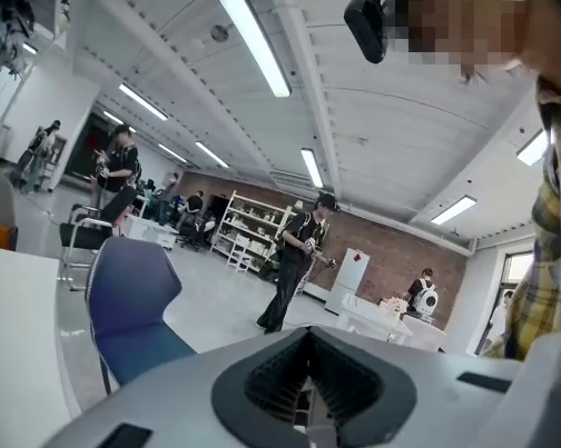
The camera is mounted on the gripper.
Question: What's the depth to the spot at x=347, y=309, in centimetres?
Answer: Close to 111.7 cm.

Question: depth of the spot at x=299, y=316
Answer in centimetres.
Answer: About 266.0 cm from the camera.

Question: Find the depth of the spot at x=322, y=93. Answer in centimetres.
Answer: Approximately 176.4 cm.

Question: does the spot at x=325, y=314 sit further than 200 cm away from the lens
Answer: Yes.

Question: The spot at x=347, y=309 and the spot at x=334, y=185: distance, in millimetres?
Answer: It's about 3087 mm.

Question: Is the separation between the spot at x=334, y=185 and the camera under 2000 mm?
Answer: No.

